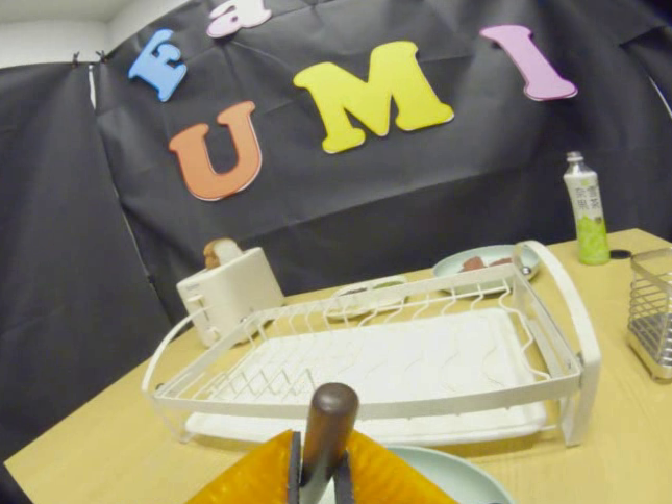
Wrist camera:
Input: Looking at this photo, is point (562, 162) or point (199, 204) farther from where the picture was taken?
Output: point (199, 204)
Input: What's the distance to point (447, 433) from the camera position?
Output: 8 in
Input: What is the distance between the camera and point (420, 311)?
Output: 19 in
